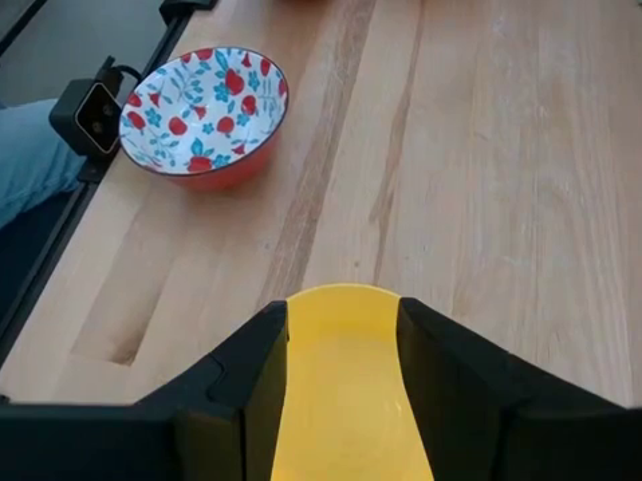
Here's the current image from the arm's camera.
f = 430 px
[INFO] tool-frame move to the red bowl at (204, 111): Left: 8.5 cm / up: 3.2 cm / forward: 26.3 cm.
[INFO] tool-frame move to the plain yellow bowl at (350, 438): Right: 1.8 cm / down: 12.2 cm / forward: 8.1 cm.
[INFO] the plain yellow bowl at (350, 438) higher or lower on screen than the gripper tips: Lower.
